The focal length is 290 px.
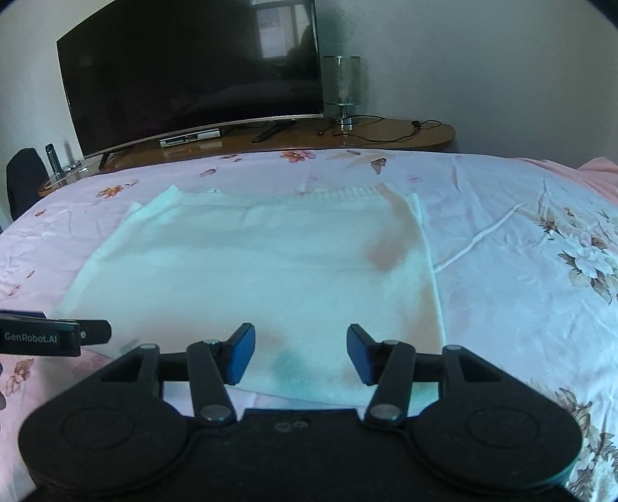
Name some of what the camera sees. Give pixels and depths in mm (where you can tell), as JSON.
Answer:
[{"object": "glass lamp", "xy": [344, 89]}, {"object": "wooden console", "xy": [386, 135], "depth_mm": 861}, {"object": "bed sheet", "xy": [522, 251], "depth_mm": 262}, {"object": "dark television", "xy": [193, 73], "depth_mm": 820}]

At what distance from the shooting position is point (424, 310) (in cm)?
20.9

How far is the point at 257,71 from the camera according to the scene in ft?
2.64

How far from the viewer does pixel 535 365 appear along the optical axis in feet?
0.52

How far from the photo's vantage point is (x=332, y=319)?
0.702 feet

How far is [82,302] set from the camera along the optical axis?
0.24 m

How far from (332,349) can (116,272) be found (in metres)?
0.25

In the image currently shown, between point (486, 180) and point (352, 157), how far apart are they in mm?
241

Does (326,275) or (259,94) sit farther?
(259,94)

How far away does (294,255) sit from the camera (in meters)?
0.28

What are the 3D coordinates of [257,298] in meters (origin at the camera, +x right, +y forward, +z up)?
(-0.038, 0.238, -0.030)

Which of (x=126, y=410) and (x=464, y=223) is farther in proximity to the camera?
(x=464, y=223)

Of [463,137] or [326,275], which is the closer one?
[326,275]

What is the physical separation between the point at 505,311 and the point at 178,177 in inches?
21.65

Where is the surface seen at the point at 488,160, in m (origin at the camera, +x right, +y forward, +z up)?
(0.379, 0.471, 0.209)

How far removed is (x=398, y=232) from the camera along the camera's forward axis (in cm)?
28.9

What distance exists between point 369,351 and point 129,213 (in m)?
0.41

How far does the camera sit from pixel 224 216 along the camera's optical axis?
0.35m
